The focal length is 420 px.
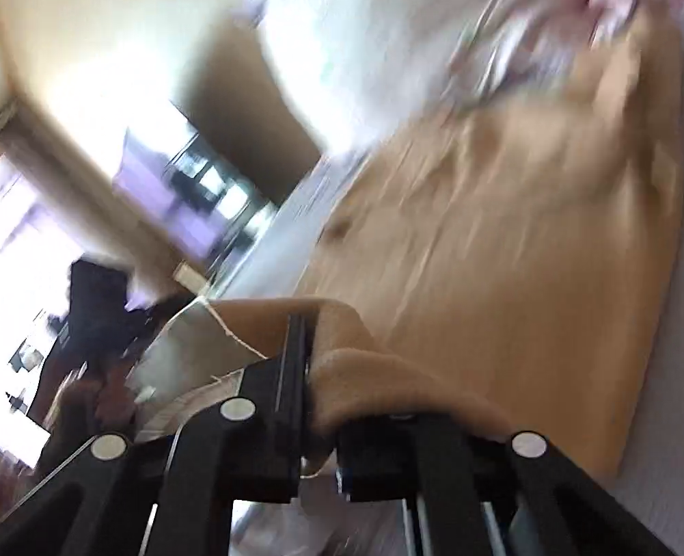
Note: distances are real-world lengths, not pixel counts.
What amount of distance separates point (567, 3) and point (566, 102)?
176 mm

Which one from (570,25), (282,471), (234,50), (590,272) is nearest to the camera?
(282,471)

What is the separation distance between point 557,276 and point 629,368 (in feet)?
0.234

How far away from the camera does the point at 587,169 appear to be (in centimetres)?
22.4

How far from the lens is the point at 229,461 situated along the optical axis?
2.84 inches

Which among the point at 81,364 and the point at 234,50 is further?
the point at 234,50

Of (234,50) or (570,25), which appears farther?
(234,50)

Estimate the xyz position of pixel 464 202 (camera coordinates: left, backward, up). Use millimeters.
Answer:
(-100, -326, 59)

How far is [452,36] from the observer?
1.436ft

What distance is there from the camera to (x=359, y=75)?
0.569 metres

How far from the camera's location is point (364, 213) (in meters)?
0.475

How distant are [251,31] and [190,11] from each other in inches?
8.60

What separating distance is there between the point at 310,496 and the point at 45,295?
4064 mm

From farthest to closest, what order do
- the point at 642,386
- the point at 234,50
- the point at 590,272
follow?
the point at 234,50, the point at 590,272, the point at 642,386

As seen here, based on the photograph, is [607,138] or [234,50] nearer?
[607,138]

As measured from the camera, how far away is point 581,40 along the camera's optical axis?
352mm

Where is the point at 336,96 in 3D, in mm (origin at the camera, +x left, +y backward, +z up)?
(6, -630, 289)

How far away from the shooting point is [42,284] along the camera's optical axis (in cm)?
321.7

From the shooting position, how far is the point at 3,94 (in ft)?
8.187

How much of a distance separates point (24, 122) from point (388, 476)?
164.84 inches

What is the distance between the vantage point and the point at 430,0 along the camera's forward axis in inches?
16.52

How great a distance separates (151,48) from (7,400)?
147.17 inches

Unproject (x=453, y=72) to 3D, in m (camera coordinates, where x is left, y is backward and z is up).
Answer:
(-0.144, -0.471, 0.253)
